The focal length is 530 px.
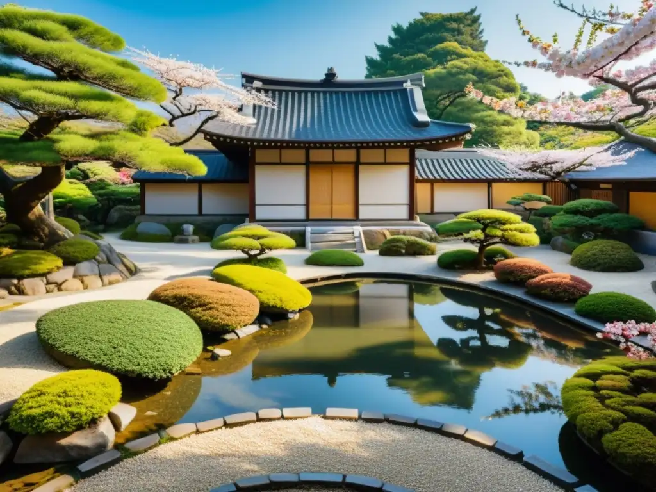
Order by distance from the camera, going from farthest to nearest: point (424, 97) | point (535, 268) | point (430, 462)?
point (424, 97) > point (535, 268) > point (430, 462)

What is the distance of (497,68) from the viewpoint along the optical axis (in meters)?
32.5

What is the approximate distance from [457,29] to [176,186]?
31.3m

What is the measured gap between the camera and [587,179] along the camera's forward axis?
17.7 meters

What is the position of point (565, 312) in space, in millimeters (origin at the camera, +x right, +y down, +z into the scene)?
(3924, 1093, 8703)

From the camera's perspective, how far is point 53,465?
405 cm

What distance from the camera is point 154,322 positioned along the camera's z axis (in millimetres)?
5895

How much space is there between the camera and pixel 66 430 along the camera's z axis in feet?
13.5

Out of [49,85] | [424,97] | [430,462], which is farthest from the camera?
[424,97]

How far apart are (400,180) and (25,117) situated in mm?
11639

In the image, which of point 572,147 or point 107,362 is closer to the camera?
point 107,362

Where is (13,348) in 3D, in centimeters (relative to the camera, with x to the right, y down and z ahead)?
(-353, 115, 593)

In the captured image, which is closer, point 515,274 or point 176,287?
point 176,287

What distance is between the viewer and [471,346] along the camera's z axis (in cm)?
744

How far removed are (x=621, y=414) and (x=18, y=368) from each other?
559cm

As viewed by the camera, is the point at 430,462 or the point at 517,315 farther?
the point at 517,315

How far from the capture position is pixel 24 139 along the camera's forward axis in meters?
8.91

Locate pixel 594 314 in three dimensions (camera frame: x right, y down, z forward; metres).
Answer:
(4.11, 1.05, 8.12)

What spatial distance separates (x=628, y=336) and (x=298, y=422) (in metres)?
2.80

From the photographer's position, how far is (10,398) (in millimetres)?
4656

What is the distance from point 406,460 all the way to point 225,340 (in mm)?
4036

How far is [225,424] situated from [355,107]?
1778cm

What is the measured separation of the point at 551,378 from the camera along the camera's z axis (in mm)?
6125
